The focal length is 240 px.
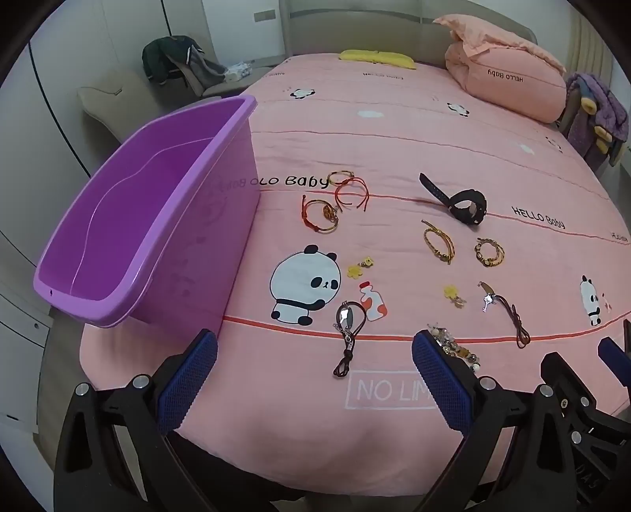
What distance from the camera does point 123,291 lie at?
11.8 cm

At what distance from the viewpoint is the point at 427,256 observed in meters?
0.329

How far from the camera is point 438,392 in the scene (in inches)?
3.08

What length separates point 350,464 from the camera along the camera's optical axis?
0.196 metres

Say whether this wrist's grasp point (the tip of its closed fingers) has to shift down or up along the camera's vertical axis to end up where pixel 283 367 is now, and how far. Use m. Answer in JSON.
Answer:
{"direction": "down", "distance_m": 0.087}

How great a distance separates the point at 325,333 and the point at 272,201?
0.251m

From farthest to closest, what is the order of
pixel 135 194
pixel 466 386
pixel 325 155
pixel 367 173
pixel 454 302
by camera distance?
pixel 325 155 → pixel 367 173 → pixel 135 194 → pixel 454 302 → pixel 466 386

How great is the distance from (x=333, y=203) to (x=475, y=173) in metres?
0.356

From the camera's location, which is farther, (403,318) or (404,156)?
(404,156)

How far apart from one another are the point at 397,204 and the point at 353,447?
1.207ft

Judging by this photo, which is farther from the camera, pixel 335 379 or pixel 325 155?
pixel 325 155

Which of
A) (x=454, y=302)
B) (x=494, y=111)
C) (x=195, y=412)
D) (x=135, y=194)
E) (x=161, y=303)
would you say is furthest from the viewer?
(x=494, y=111)

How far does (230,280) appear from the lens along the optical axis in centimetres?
31.4

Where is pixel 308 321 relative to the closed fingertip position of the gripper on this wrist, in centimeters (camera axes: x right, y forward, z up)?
(-1.0, 16.2, -3.7)

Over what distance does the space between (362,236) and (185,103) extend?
1747mm

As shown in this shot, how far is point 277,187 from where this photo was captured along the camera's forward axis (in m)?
0.432

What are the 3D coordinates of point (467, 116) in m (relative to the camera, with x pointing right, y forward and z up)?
(0.546, 0.625, 0.532)

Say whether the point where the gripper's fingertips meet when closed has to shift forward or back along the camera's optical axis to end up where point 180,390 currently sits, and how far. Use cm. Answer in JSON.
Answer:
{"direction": "back", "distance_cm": 6.0}

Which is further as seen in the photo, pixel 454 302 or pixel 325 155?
pixel 325 155

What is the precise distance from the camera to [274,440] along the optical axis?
216 mm

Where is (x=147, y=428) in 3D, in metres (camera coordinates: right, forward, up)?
(-0.047, 0.042, -0.046)

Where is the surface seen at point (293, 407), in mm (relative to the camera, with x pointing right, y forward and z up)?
(-26, 237, -162)

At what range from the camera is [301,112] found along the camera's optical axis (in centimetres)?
62.2

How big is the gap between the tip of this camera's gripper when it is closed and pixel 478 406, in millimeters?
93

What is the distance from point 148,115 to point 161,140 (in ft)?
2.997

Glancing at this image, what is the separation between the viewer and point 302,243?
1.167 feet

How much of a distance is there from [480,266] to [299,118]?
23.32 inches
